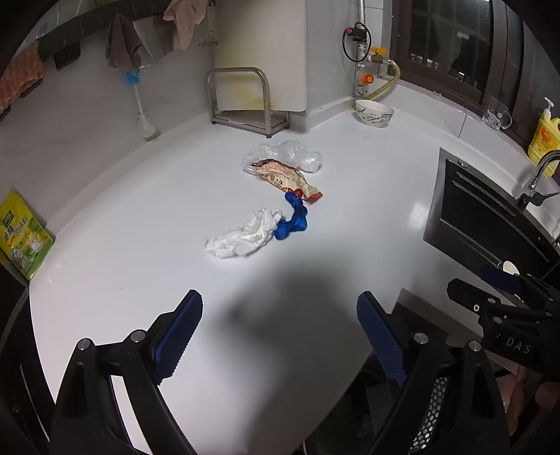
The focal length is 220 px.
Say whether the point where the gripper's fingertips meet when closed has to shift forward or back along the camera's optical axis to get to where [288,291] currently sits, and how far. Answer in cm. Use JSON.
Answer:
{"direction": "forward", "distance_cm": 9.8}

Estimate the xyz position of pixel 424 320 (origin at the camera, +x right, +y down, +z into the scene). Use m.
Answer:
(0.170, 0.100, 0.195)

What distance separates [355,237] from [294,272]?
96mm

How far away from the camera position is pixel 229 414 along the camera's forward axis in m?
0.145

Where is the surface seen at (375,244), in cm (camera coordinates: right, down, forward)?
(12.7, 1.3, 26.5)

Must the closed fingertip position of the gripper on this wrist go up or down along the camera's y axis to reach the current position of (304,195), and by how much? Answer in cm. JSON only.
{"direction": "up", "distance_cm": 9.2}

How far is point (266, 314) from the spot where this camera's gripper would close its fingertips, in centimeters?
9.6

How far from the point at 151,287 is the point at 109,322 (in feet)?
0.269

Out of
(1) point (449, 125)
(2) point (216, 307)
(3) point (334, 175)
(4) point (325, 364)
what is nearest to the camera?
(4) point (325, 364)

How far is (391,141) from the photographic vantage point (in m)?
0.462

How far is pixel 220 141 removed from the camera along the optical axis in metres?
0.458

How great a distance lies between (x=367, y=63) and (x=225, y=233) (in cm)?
66.0

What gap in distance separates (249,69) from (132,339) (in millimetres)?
473

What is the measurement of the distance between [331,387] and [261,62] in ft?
1.767

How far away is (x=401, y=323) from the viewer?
7.7 cm

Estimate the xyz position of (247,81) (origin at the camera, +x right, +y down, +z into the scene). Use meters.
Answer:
(-0.072, -0.340, 0.385)

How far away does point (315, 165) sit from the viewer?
0.348m

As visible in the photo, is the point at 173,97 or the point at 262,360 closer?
the point at 262,360

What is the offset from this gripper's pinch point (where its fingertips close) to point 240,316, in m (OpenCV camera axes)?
(-0.041, 0.051, 0.080)

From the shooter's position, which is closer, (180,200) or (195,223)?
(195,223)

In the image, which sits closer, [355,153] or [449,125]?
[355,153]

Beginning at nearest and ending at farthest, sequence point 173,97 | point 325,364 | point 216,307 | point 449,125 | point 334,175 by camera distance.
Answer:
1. point 325,364
2. point 216,307
3. point 334,175
4. point 173,97
5. point 449,125

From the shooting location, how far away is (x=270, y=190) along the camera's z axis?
33.4cm

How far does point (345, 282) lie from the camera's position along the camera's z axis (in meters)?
0.233

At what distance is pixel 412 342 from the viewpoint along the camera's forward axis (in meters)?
0.064

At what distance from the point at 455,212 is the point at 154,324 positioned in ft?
1.505

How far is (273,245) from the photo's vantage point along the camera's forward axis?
0.876 ft
